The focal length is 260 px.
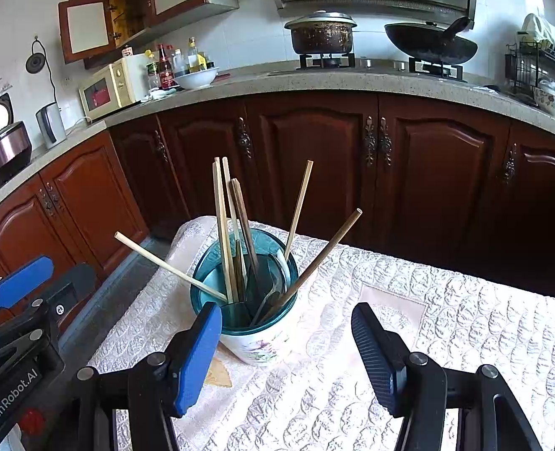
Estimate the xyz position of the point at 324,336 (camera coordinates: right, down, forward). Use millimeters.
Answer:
(63, 149, 322)

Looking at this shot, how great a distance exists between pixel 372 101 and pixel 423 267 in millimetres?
477

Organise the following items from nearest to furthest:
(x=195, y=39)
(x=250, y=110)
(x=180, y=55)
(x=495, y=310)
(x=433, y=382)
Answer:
1. (x=433, y=382)
2. (x=495, y=310)
3. (x=250, y=110)
4. (x=180, y=55)
5. (x=195, y=39)

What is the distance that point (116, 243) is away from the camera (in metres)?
1.184

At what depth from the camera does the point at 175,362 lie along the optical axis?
75mm

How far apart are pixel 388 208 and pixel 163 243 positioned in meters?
1.220

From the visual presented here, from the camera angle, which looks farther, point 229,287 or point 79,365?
point 79,365

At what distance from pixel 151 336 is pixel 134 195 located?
3.667 ft

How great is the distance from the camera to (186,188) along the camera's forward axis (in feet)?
3.485

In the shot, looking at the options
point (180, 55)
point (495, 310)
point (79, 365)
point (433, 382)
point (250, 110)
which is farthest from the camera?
point (180, 55)

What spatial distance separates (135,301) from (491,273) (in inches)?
43.79

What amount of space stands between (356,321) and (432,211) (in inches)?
29.73

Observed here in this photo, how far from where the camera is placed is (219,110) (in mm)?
780

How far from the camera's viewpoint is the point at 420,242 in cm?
78.9

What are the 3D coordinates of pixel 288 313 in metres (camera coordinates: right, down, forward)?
(0.010, 0.086, 0.243)

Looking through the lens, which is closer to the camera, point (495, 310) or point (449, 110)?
point (495, 310)

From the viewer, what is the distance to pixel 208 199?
41.30 inches

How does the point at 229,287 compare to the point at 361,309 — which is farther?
the point at 229,287

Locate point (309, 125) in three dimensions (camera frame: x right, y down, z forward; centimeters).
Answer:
(9.2, -29.4, 71.2)

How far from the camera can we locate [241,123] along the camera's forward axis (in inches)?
30.90

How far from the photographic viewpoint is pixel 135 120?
921mm

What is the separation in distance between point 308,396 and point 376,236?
0.686 metres

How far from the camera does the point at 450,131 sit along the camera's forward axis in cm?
55.0
